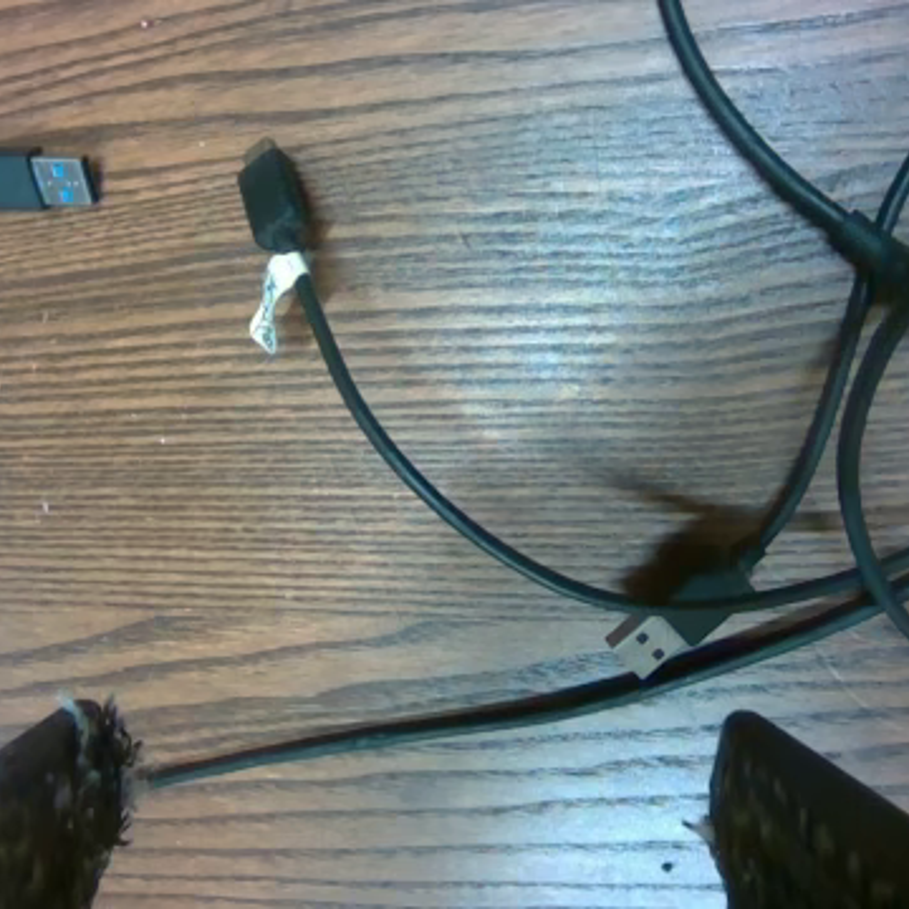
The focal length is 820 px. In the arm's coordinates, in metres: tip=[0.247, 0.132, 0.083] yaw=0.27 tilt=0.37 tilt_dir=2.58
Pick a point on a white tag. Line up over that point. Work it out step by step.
White tag: pixel (289, 266)
Spot straight below the gripper: (538, 543)
Error right in the picture ≈ -0.052 m
Error up in the picture ≈ 0.061 m
Picture right, in the arm's axes = (cos(yaw), sin(yaw)) = (cos(0.27), sin(0.27)) = (0.964, 0.267)
Picture up, in the arm's axes = (-sin(yaw), cos(yaw)) = (-0.267, 0.964)
Move = error right · picture right + error up · picture up = -0.052 · (0.964, 0.267) + 0.061 · (-0.267, 0.964) = (-0.066, 0.045) m
New position = tip + move = (0.247, 0.132) + (-0.066, 0.045) = (0.181, 0.177) m
Distance to move = √((-0.066)² + 0.045²) = 0.080 m
Already lined up (within 0.02 m)? 0.080 ≥ 0.02, so no
